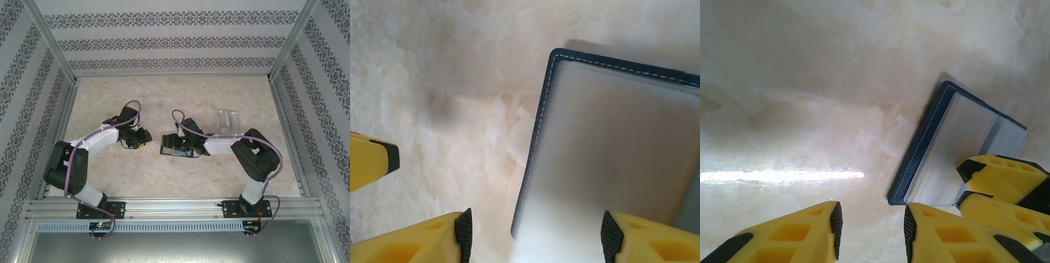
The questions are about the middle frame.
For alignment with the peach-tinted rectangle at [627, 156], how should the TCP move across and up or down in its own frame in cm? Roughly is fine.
Right by 4 cm / up by 2 cm
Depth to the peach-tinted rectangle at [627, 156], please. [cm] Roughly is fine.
About 11 cm
